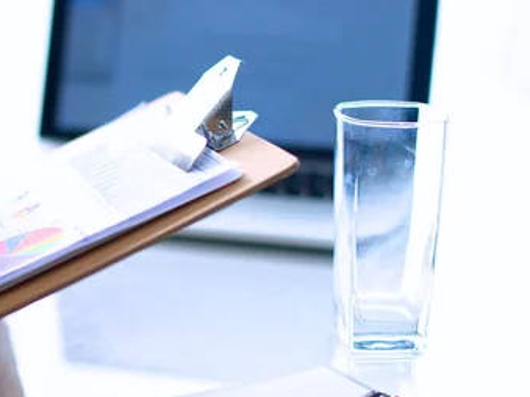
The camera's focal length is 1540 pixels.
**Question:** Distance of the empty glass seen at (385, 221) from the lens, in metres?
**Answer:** The depth is 0.834 m.

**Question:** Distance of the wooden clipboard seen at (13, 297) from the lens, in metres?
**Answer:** The depth is 0.731 m.

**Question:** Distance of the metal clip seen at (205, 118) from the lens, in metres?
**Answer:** The depth is 0.806 m.

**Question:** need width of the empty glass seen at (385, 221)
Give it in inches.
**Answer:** Close to 2.2 in.

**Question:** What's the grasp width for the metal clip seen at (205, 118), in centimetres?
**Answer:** Around 3.7 cm, I'd say.

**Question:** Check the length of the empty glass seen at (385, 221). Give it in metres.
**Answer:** 0.134 m or so.

